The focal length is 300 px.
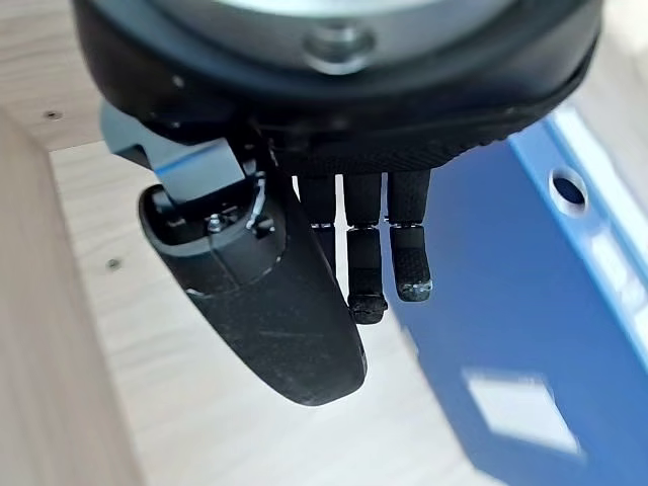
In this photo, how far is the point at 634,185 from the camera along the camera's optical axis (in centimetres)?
17.8

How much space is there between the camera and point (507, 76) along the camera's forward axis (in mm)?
49

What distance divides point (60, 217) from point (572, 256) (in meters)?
0.426

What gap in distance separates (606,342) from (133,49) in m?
0.229

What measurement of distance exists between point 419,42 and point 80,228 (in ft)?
1.268

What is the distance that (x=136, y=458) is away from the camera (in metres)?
0.288

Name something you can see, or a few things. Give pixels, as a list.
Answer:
- blue folder [528, 333]

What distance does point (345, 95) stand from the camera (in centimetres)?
4.8

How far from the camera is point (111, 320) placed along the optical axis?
30.8 centimetres

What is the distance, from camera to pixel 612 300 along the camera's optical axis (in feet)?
0.506

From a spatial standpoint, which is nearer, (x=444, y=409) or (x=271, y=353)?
(x=271, y=353)

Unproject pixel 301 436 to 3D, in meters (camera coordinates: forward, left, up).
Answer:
(0.319, 0.021, -0.189)

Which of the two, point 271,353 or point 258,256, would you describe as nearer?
point 258,256

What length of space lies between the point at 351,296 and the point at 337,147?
0.100m

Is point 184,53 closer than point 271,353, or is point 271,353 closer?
point 184,53

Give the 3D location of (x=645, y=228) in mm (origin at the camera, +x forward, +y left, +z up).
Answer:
(167, -178, 14)

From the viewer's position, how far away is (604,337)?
16.4 cm

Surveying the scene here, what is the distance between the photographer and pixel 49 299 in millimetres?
254
